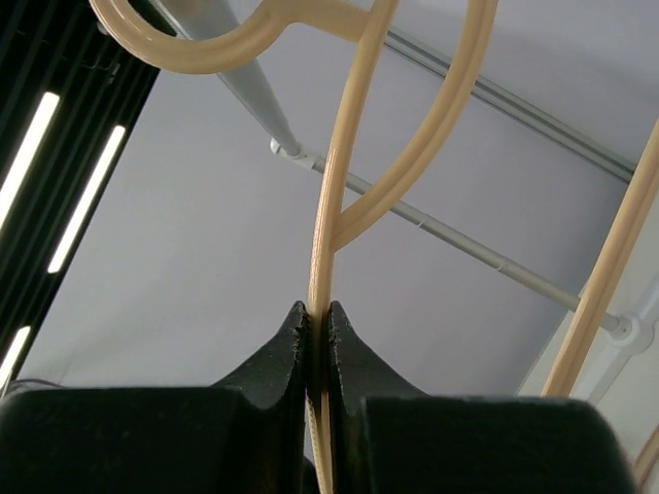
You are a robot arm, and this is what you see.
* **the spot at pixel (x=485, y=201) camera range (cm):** 81.8
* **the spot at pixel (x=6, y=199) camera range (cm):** 223.0
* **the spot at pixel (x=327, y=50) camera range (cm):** 77.4
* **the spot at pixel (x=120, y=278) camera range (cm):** 84.8
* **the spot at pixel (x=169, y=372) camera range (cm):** 88.1
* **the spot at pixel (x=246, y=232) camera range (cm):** 83.0
